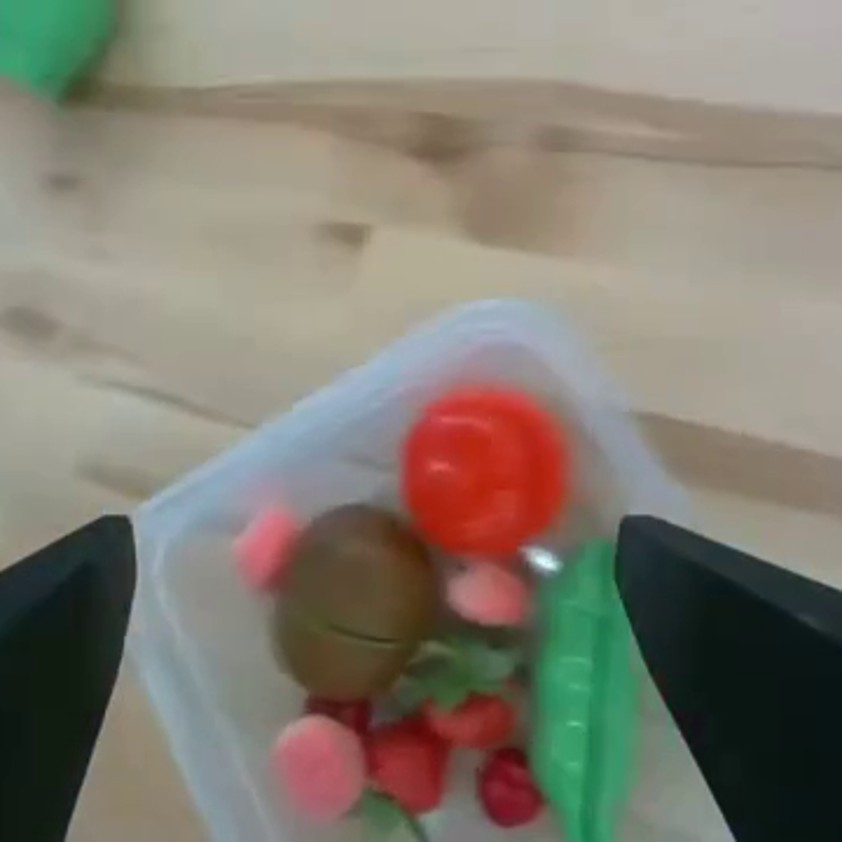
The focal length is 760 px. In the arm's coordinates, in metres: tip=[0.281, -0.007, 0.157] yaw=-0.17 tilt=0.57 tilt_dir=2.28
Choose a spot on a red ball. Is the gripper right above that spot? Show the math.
Red ball: at (485, 468)
Spot straight below the gripper: (555, 482)
Gap right in the picture ≈ -0.019 m
Gap up in the picture ≈ 0.004 m
Picture right, in the arm's axes = (cos(yaw), sin(yaw)) = (cos(-0.17), sin(-0.17)) = (0.986, -0.169)
Picture up, in the arm's axes = (-sin(yaw), cos(yaw)) = (0.169, 0.986)
Move = gap right × picture right + gap up × picture up = -0.019 × (0.986, -0.169) + 0.004 × (0.169, 0.986) = (-0.018, 0.007) m
New position = tip + move = (0.281, -0.007) + (-0.018, 0.007) = (0.263, 0.000) m
Length of the move = √((-0.018)² + 0.007²) = 0.019 m
Lined up (within 0.02 m)? 0.019 < 0.02, so yes
